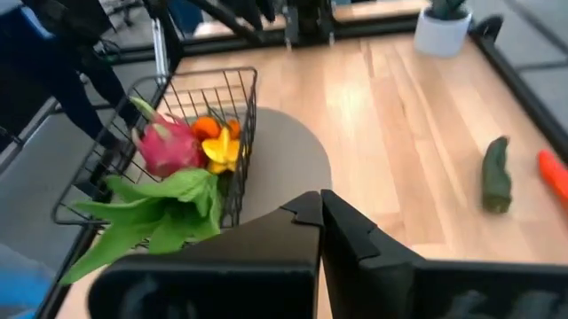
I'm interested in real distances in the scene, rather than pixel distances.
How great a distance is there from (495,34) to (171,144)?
723 millimetres

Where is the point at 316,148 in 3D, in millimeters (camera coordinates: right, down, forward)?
(61, -16, 503)

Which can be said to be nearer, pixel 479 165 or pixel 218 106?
pixel 479 165

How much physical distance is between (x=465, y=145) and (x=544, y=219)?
14.3 cm

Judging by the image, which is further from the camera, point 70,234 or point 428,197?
point 70,234

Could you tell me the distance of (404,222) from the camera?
0.391m

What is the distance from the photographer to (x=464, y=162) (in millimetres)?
441

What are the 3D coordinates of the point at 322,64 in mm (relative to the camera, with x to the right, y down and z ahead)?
(96, -220, 670)

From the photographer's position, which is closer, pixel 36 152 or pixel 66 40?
pixel 66 40

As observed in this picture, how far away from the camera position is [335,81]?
62.0cm

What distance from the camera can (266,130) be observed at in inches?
21.61

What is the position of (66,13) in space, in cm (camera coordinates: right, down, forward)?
(-57.6, -38.5, 75.5)

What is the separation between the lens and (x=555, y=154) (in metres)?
0.426

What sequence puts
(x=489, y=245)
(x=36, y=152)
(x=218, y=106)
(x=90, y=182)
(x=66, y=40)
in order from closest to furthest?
(x=489, y=245) < (x=90, y=182) < (x=218, y=106) < (x=66, y=40) < (x=36, y=152)

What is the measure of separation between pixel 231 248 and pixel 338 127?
49.3 cm

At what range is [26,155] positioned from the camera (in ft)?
6.482

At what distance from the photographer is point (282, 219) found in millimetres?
79

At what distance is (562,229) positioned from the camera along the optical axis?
35.6 cm

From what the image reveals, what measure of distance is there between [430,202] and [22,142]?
2670mm

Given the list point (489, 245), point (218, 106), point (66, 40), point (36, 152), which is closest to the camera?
point (489, 245)

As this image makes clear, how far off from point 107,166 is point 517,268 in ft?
1.907

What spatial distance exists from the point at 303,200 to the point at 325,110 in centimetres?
48.7

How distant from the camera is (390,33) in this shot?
2.324 ft
